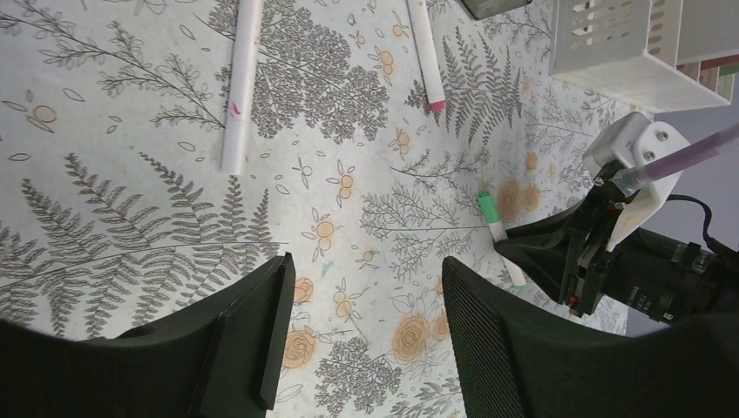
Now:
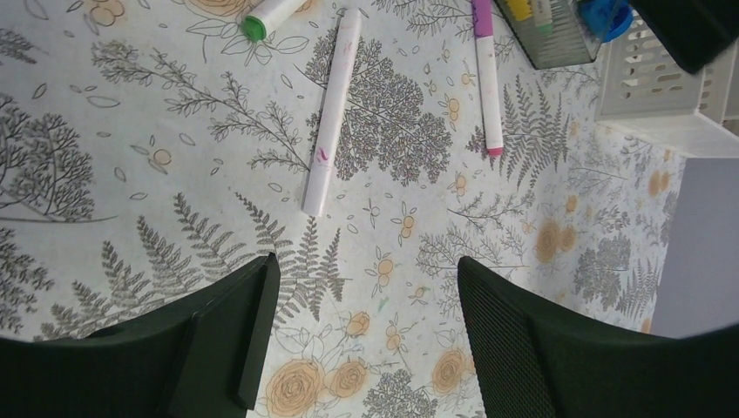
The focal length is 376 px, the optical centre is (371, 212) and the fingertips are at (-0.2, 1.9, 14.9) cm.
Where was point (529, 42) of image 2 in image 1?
out of view
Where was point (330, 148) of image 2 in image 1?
[242, 102]
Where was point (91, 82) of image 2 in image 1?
out of view
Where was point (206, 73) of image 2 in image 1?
[87, 22]
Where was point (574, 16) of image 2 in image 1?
out of view
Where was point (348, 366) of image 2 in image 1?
[293, 335]
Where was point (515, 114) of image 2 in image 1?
[458, 68]
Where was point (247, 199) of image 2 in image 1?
[154, 160]
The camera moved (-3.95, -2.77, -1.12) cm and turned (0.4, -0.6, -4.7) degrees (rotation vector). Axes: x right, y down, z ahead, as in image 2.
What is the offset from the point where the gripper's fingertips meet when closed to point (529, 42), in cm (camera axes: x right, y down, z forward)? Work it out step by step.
In image 1: out of view, so can't triangulate
Estimated depth ≈ 31.0 cm
Right of the camera ≈ 13.2 cm
Down from the camera ≈ -14.2 cm
From the fingertips = (right, down, depth) − fingertips = (13.2, -14.2, 31.0) − (-0.2, 1.9, 14.9) = (13.4, -16.1, 16.1) cm
If I closed now, would that point be between the fingertips? no
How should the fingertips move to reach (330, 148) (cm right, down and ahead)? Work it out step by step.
In image 1: (242, 102)
Lens distortion: small
Corrected for the turn = (242, 102) rotated by (-0.4, 0.6, 4.7) degrees = (256, 95)
Parallax in x = 256 − 330 = -74 px
Pixels from centre = 256 − 371 = -115 px
Depth = (focal length × move right − pixels from centre × move ahead) ÷ parallax = (376 × (-3.95) − (-115) × (-1.12)) ÷ (-74) = (-1485.2 − 128.8) ÷ (-74) = -1614 ÷ (-74) = 21.8 cm
Right of the camera = (x − centre x) × depth ÷ focal length = (330 − 371) × 21.8 ÷ 376 = -2.4 cm
Down from the camera = (y − centre y) × depth ÷ focal length = (148 − 212) × 21.8 ÷ 376 = -3.7 cm
From the fingertips = (right, down, depth) − fingertips = (-2.4, -3.7, 21.8) − (-0.2, 1.9, 14.9) = (-2.2, -5.6, 6.9) cm
If I closed now, would that point be between the fingertips? no
